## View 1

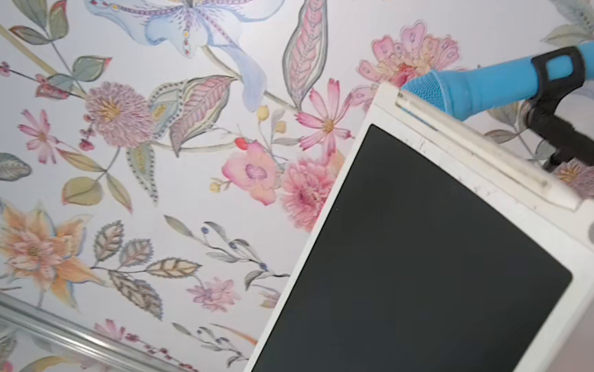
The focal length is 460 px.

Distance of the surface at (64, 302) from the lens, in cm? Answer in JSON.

{"estimate_cm": 98.4}

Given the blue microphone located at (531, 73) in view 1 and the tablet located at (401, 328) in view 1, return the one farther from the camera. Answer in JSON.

{"estimate": "blue microphone"}

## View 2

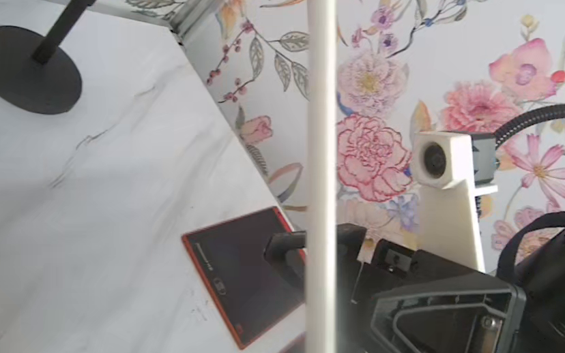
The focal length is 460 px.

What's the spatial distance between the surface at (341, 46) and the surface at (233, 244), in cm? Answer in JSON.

{"estimate_cm": 37.3}

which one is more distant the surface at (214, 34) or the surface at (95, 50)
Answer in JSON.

{"estimate": "surface at (214, 34)"}

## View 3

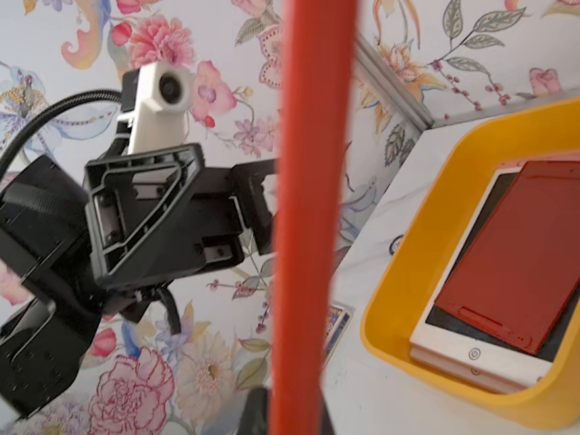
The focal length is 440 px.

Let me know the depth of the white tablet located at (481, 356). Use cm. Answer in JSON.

{"estimate_cm": 48.9}

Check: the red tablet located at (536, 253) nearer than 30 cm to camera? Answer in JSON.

{"estimate": false}

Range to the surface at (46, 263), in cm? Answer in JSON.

{"estimate_cm": 28.6}

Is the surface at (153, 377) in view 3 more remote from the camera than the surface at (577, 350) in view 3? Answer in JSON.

{"estimate": true}

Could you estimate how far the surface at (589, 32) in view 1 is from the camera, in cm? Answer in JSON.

{"estimate_cm": 47.2}

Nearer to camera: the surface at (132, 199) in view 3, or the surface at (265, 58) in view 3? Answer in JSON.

{"estimate": "surface at (132, 199) in view 3"}

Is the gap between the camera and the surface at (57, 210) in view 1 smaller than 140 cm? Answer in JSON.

{"estimate": true}

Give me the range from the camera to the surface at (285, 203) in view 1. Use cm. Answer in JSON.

{"estimate_cm": 72.8}

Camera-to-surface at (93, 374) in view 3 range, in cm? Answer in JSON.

{"estimate_cm": 72.7}

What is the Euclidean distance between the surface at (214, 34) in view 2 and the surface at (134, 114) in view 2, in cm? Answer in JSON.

{"estimate_cm": 32.8}

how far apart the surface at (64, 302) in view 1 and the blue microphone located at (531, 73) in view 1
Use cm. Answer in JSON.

{"estimate_cm": 91.3}

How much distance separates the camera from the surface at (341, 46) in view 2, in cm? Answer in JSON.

{"estimate_cm": 78.2}

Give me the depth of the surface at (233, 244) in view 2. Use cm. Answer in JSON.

{"estimate_cm": 63.4}

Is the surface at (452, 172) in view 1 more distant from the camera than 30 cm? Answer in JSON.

{"estimate": false}

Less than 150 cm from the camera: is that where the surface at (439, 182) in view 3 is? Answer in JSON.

{"estimate": true}

